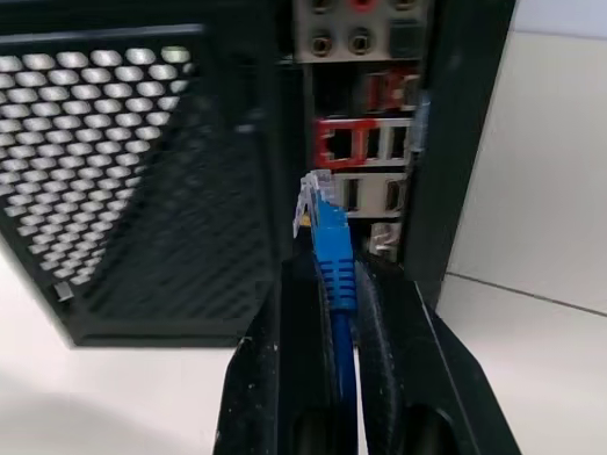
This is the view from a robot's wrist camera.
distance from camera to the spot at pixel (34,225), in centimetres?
18.2 centimetres
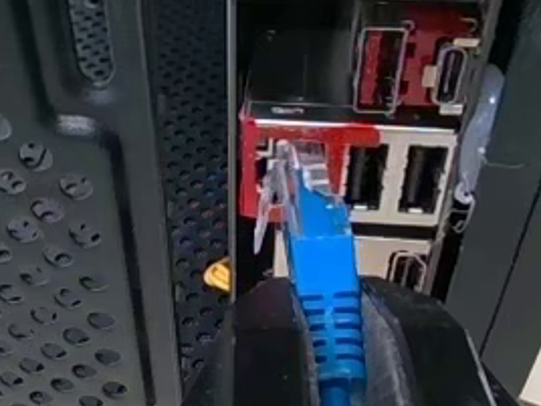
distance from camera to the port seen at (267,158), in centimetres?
12.6 centimetres
